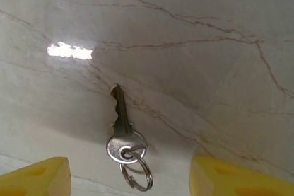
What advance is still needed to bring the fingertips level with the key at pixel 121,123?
~0.9 centimeters.

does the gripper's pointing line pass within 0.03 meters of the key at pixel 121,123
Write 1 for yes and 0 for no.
1

